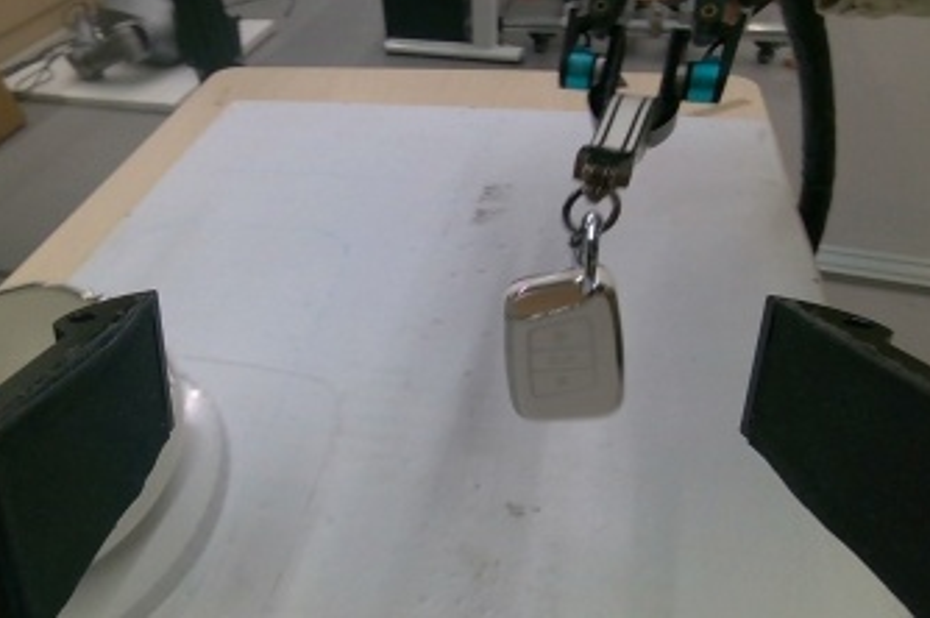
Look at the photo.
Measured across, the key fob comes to 4 cm.
